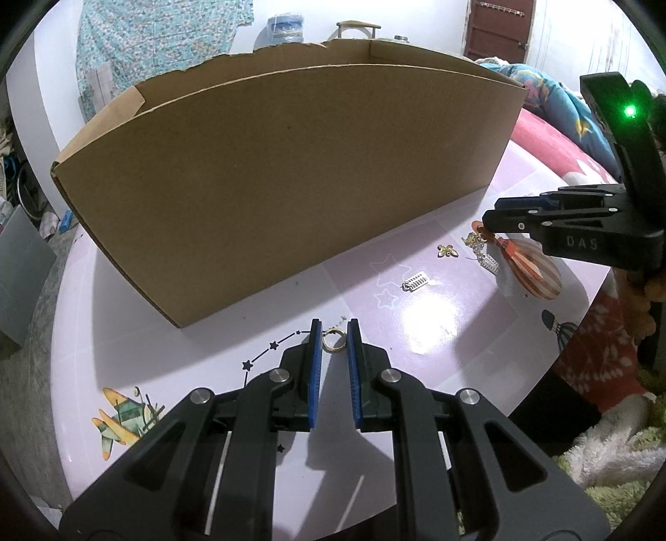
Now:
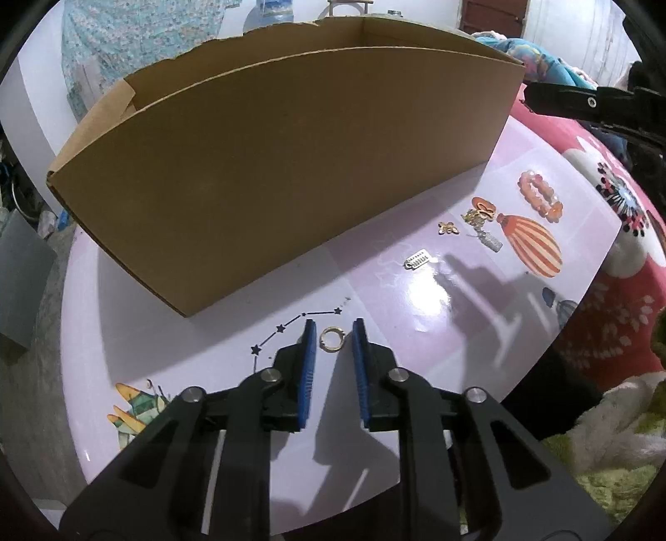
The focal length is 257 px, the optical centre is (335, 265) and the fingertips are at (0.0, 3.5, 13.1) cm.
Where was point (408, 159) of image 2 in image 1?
[408, 182]
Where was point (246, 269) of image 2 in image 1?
[242, 284]
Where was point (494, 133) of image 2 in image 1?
[495, 158]
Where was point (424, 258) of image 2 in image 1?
[423, 281]
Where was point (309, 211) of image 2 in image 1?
[309, 229]
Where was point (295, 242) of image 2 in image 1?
[293, 259]
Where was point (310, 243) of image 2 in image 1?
[309, 261]
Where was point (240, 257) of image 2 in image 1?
[237, 272]
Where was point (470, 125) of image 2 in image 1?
[471, 150]
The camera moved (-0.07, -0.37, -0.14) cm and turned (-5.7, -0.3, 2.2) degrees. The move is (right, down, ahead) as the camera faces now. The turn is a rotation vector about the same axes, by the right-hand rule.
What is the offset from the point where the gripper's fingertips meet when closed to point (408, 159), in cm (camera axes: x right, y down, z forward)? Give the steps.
Match in image 1: (408, 182)
Lens distortion: too large to triangulate
Depth by eye ≈ 13.7 cm
Right of the camera ≈ 4.3 cm
Down from the camera ≈ -6.2 cm
From the fingertips = (right, down, depth) - fingertips = (4.3, -6.2, 13.7) - (0.0, 3.5, 13.1) = (4.3, -9.7, 0.6) cm
Between the fingers? no
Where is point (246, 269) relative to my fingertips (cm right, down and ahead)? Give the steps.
Match in image 1: (242, 284)
Lens distortion: small
Without the rotation = (242, 284) rotated by (5.7, 0.3, -2.2) degrees = (244, 262)
Disparity in y = 262 - 269 = -7 px, too small to triangulate
Depth by eye ≈ 13.2 cm
Right of the camera = (x - centre x) · depth / focal length = (246 - 335) · 13.2 / 257 = -4.6 cm
Down from the camera = (y - centre y) · depth / focal length = (269 - 265) · 13.2 / 257 = 0.2 cm
From the fingertips = (right, down, depth) - fingertips = (-4.6, 0.2, 13.2) - (0.0, 3.5, 13.1) = (-4.6, -3.3, 0.1) cm
Between the fingers? no
